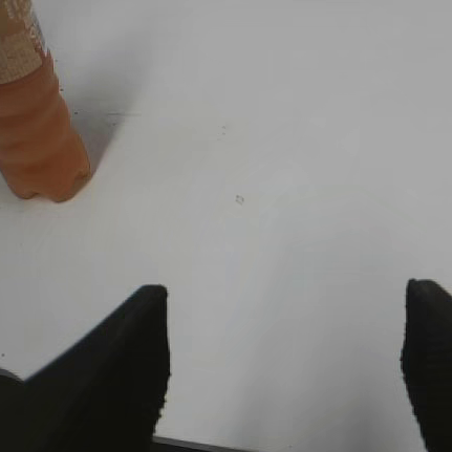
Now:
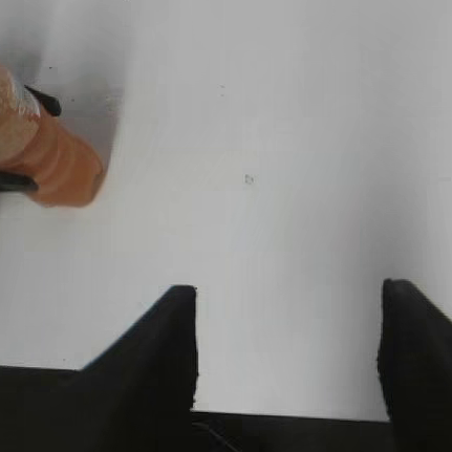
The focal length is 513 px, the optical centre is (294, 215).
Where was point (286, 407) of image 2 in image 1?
[255, 439]
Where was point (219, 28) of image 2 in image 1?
[227, 79]
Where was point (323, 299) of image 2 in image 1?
[309, 319]
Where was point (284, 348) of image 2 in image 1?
[259, 368]
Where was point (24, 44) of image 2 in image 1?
hidden
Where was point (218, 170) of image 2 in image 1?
[209, 186]
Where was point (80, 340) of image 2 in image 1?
[15, 335]
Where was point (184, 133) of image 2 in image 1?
[179, 153]
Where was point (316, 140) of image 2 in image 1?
[311, 172]
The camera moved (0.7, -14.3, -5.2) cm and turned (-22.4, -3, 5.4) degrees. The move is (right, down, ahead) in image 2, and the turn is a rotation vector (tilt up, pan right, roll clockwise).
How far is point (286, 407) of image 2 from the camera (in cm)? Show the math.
Same point in image 1: (255, 439)
Lens distortion: small
With the camera's turn undone = (255, 439) rotated by (22.4, 3, -5.4) degrees = (295, 227)
Disparity in y = 227 - 407 = -180 px
Pixels from centre = 227 - 215 = 12 px
Depth = (focal length * move down - pixels from centre * move ahead) / disparity = (513 * (-14.3) - 12 * (-5.2)) / (-180) = (-7335.9 - (-62.4)) / (-180) = -7273.5 / (-180) = 40.4 cm
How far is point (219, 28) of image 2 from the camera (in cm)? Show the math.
Same point in image 1: (227, 79)
Lens distortion: small
With the camera's turn undone = (227, 79) rotated by (22.4, 3, -5.4) degrees = (218, -165)
Disparity in y = -165 - 28 = -193 px
Pixels from centre = -165 - 215 = -380 px
Depth = (focal length * move down - pixels from centre * move ahead) / disparity = (513 * (-14.3) - (-380) * (-5.2)) / (-193) = (-7335.9 - 1976) / (-193) = -9311.9 / (-193) = 48.2 cm
